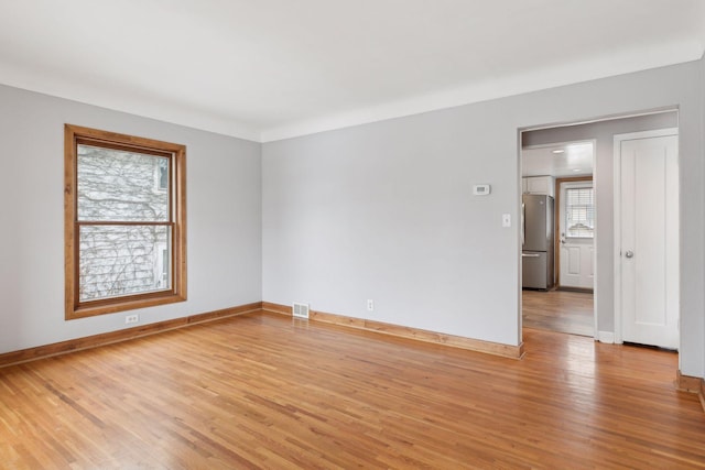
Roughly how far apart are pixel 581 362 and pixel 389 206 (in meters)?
2.49

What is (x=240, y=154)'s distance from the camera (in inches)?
218

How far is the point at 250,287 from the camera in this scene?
225 inches

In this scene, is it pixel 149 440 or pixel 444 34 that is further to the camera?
pixel 444 34

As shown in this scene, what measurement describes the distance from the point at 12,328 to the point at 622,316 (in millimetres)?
6095

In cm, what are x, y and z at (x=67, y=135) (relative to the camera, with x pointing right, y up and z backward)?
(-285, 99, -384)

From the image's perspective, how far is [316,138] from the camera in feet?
17.1

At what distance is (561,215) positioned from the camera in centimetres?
855

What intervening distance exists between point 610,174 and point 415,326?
2740 millimetres

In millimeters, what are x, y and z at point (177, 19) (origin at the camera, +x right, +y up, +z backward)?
(-1200, 1485, -2631)

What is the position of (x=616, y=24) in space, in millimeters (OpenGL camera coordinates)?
(1862, 1485, -2701)

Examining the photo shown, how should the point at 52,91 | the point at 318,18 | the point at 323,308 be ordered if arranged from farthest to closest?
the point at 323,308, the point at 52,91, the point at 318,18

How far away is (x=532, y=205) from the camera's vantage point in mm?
8000

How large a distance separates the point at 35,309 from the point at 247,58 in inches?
122

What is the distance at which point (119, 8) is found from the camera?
8.17ft

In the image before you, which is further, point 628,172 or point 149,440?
point 628,172

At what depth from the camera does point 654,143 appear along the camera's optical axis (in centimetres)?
396

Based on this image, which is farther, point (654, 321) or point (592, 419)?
point (654, 321)

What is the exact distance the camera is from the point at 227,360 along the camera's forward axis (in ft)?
11.9

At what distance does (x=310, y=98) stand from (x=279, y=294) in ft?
9.33

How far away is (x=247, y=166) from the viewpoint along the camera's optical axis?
5637 mm

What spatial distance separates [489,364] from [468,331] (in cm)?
50

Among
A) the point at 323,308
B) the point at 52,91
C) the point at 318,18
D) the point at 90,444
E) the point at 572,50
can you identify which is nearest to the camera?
the point at 90,444
